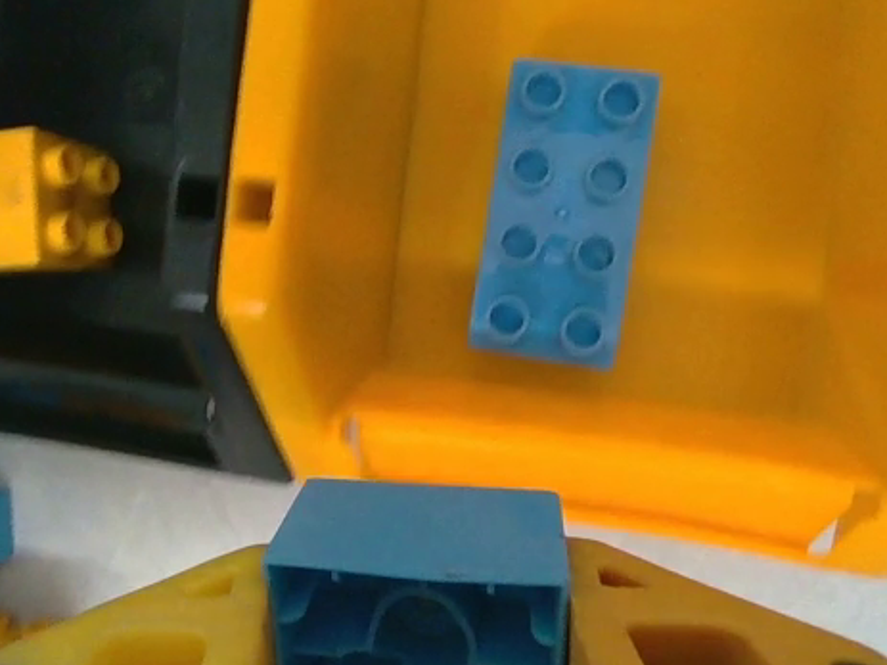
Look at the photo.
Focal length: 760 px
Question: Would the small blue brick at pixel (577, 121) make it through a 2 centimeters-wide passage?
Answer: No.

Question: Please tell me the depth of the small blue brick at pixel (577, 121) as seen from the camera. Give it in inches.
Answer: 6.3

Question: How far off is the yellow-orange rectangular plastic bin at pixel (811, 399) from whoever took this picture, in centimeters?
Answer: 16.5

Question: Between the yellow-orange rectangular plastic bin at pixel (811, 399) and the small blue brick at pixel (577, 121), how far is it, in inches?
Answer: 3.2

